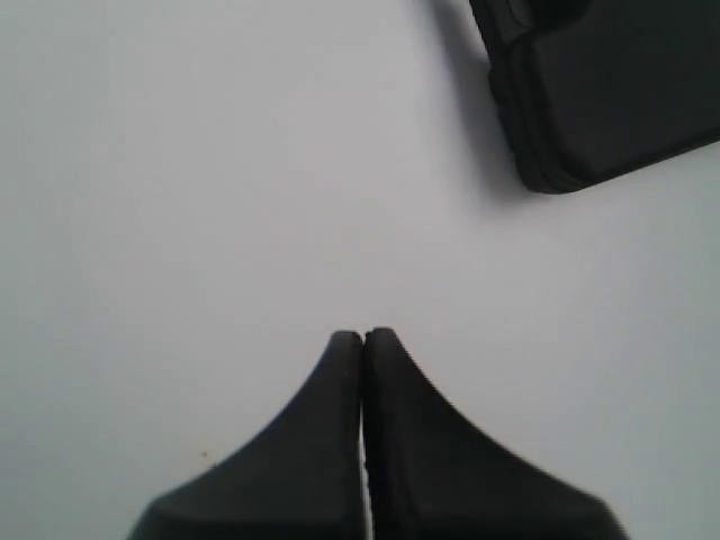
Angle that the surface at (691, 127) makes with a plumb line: 79 deg
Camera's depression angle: 84 deg
